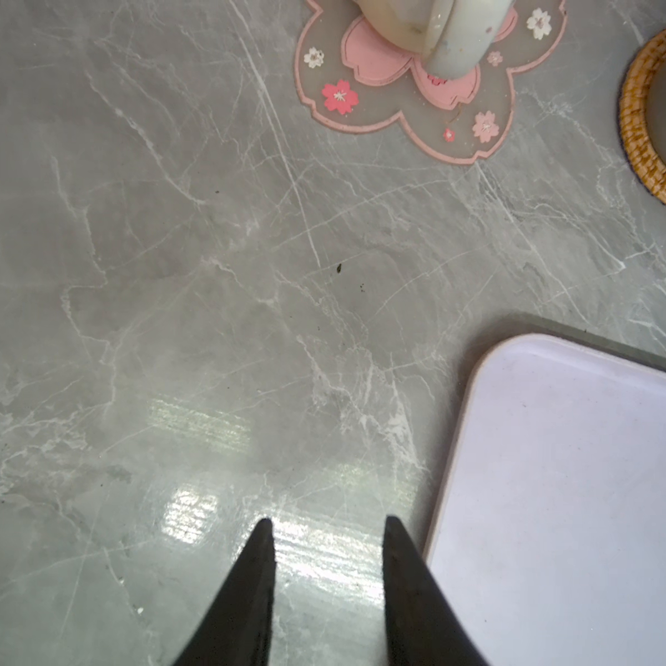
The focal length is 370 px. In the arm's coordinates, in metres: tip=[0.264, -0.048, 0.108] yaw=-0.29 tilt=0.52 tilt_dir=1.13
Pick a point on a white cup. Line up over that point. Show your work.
White cup: at (448, 31)
Spot straight below the gripper: (308, 442)
Gap right in the picture ≈ 0.044 m
Gap up in the picture ≈ 0.146 m
Picture right, in the arm's axes = (cos(yaw), sin(yaw)) = (cos(-0.29), sin(-0.29)) = (0.958, -0.286)
Picture up, in the arm's axes = (-sin(yaw), cos(yaw)) = (0.286, 0.958)
Move = gap right · picture right + gap up · picture up = 0.044 · (0.958, -0.286) + 0.146 · (0.286, 0.958) = (0.084, 0.127) m
Goal = tip + move = (0.264, -0.048) + (0.084, 0.127) = (0.348, 0.079) m
Distance to move = √(0.084² + 0.127²) = 0.152 m
Lined up before moving (within 0.02 m)? 0.152 ≥ 0.02, so no
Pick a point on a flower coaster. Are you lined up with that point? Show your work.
Flower coaster: at (366, 84)
Spot straight below the gripper: (308, 442)
Gap right in the picture ≈ 0.031 m
Gap up in the picture ≈ 0.176 m
Picture right, in the arm's axes = (cos(yaw), sin(yaw)) = (cos(-0.29), sin(-0.29)) = (0.958, -0.286)
Picture up, in the arm's axes = (-sin(yaw), cos(yaw)) = (0.286, 0.958)
Move = gap right · picture right + gap up · picture up = 0.031 · (0.958, -0.286) + 0.176 · (0.286, 0.958) = (0.080, 0.160) m
Goal = tip + move = (0.264, -0.048) + (0.080, 0.160) = (0.344, 0.112) m
Distance to move = √(0.080² + 0.160²) = 0.179 m
Lined up (within 0.02 m)? 0.179 ≥ 0.02, so no
